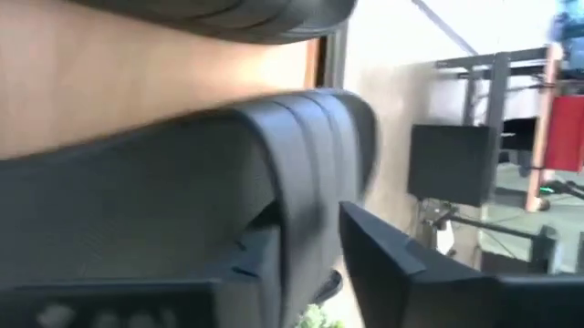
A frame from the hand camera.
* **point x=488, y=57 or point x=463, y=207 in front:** point x=488, y=57
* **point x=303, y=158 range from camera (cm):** 11
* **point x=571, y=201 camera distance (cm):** 256
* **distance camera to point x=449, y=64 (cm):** 280
